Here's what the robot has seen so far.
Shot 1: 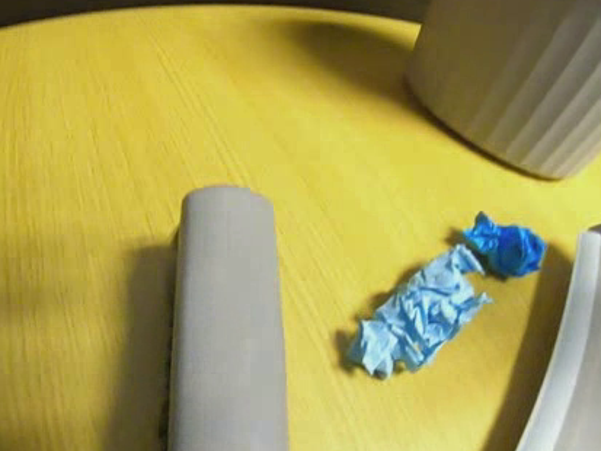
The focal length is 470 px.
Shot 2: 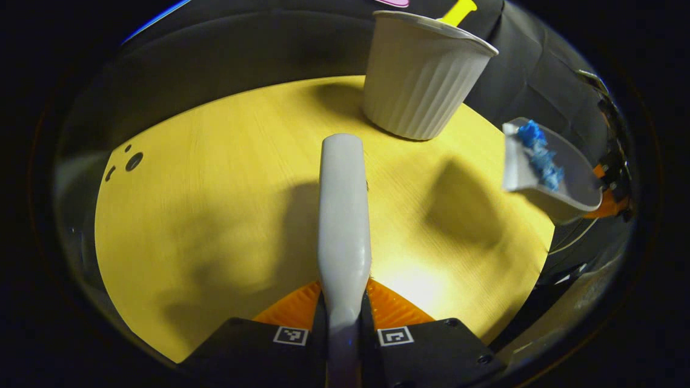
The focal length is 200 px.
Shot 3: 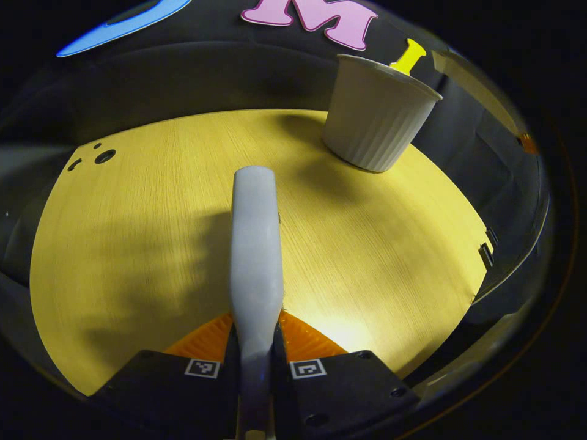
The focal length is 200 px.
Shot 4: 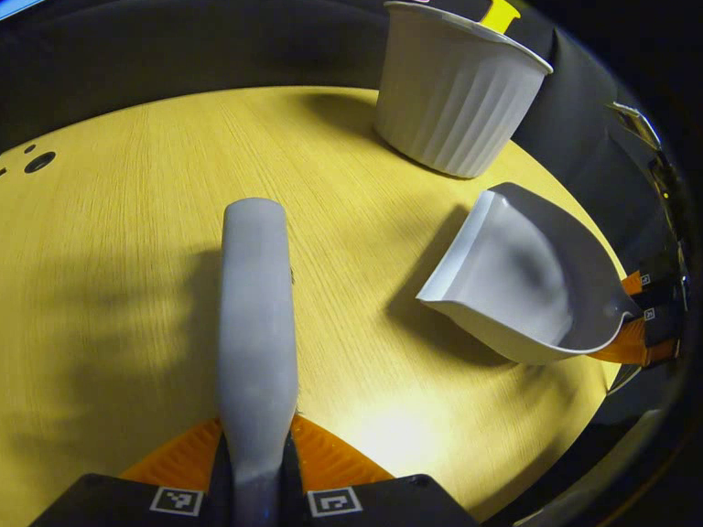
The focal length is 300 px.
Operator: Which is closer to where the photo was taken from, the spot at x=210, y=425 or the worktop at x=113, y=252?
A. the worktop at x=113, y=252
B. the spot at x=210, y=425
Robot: B. the spot at x=210, y=425
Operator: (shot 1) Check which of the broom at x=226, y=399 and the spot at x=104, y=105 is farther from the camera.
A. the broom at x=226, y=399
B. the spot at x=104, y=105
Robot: B. the spot at x=104, y=105
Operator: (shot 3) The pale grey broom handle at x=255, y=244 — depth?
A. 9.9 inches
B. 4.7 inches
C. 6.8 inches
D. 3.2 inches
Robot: B. 4.7 inches
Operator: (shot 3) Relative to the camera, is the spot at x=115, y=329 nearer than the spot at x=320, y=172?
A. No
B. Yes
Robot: B. Yes
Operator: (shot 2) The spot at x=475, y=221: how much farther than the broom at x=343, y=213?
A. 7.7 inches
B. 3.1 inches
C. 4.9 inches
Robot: C. 4.9 inches
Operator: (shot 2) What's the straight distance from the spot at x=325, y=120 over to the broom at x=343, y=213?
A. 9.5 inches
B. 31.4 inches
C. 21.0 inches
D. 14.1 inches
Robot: A. 9.5 inches
